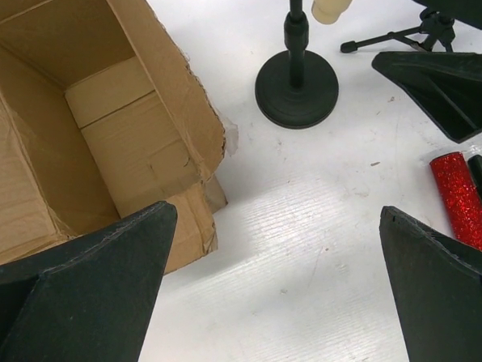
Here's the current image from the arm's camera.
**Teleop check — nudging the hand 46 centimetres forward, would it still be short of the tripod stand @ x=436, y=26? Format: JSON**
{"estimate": false}

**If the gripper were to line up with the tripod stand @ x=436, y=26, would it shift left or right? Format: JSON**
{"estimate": "right"}

